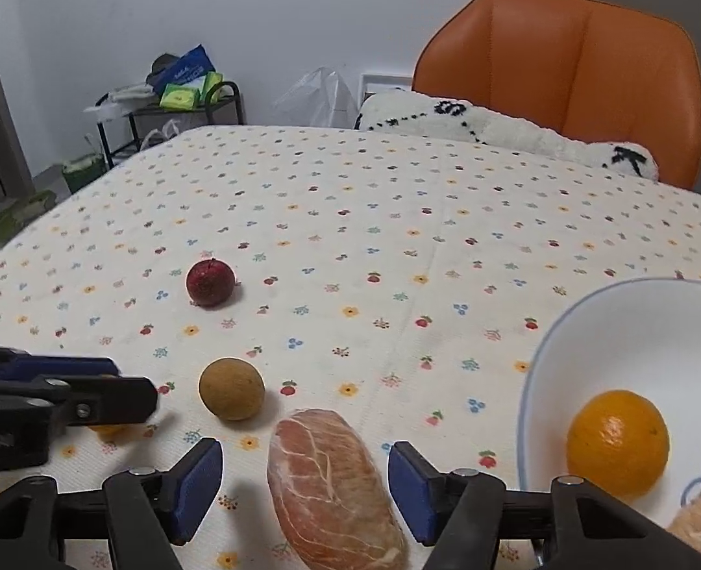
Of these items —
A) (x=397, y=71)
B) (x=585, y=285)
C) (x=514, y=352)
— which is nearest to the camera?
(x=514, y=352)

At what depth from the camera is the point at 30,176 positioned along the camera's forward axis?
2257mm

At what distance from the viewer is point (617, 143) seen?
0.567m

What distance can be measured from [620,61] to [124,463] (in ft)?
2.481

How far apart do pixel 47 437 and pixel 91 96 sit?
97.06 inches

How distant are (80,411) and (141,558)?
10.8 cm

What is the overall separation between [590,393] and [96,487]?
0.658ft

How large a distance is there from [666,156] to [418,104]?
37.7cm

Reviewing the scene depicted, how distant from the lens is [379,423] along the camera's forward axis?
7.40 inches

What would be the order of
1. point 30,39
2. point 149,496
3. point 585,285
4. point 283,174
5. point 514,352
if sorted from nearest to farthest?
point 149,496 < point 514,352 < point 585,285 < point 283,174 < point 30,39

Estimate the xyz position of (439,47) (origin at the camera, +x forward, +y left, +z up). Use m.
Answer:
(0.721, -0.152, 0.391)

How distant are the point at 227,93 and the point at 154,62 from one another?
371 millimetres

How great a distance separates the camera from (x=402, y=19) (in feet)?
4.805

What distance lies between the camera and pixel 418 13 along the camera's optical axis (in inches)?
56.45

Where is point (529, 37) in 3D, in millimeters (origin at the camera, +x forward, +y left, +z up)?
(664, -291, 398)

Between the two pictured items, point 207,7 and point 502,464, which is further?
point 207,7

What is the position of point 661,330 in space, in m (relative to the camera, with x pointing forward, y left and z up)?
(0.190, -0.144, -0.017)

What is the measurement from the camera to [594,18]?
0.608m

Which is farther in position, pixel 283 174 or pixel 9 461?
pixel 283 174

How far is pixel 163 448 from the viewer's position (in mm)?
178

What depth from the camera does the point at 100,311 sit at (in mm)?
251

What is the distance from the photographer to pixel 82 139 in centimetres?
219.9

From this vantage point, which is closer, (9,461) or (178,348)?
(9,461)
